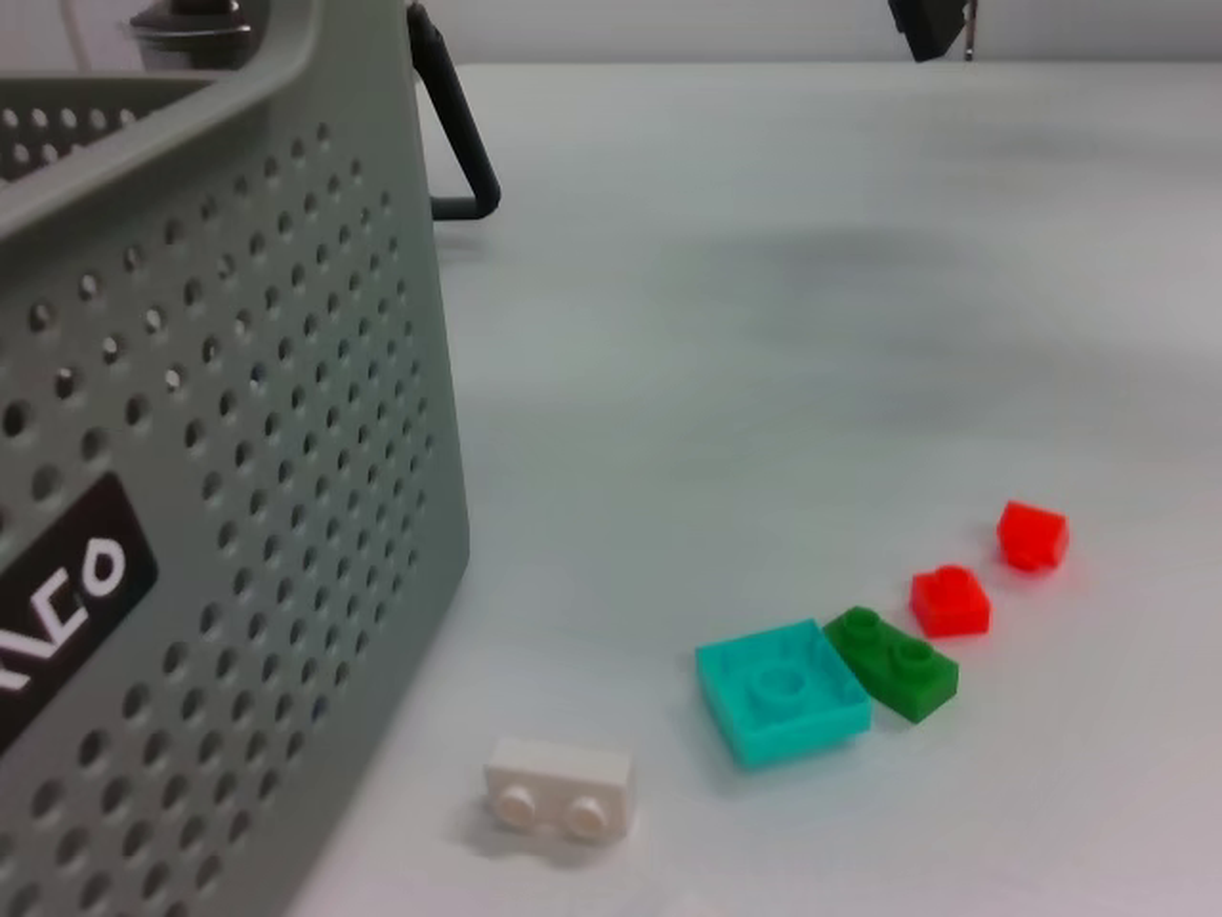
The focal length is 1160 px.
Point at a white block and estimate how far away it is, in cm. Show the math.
Location: (566, 788)
Edges: (487, 779), (633, 801)
Apparent size = sqrt((633 - 487)**2 + (801 - 779)**2) = 148 px
Actual size ~ 3.2 cm
Distance from the camera = focal length * actual size / apparent size = 1160 * 3.2 / 148 = 25.1 cm
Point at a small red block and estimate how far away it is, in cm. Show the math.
Location: (948, 597)
Edges: (911, 604), (987, 598)
Apparent size = sqrt((987 - 911)**2 + (604 - 598)**2) = 76 px
Actual size ~ 1.9 cm
Distance from the camera = focal length * actual size / apparent size = 1160 * 1.9 / 76 = 29.0 cm
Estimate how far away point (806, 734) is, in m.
0.264
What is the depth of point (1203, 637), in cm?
29.2
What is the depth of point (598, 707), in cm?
28.8
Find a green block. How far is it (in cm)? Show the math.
Location: (898, 667)
Edges: (828, 625), (948, 700)
Apparent size = sqrt((948 - 828)**2 + (700 - 625)**2) = 142 px
Actual size ~ 3.3 cm
Distance from the camera = focal length * actual size / apparent size = 1160 * 3.3 / 142 = 27.0 cm
